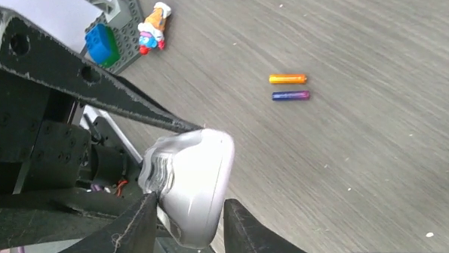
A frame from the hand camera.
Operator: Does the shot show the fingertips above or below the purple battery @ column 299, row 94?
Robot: Below.
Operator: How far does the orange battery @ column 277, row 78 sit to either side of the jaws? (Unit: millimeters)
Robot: 100 mm right.
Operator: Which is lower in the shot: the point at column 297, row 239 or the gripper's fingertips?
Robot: The point at column 297, row 239.
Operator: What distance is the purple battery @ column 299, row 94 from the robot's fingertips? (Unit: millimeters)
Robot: 275 mm.
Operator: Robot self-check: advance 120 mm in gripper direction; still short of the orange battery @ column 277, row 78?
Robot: Yep.
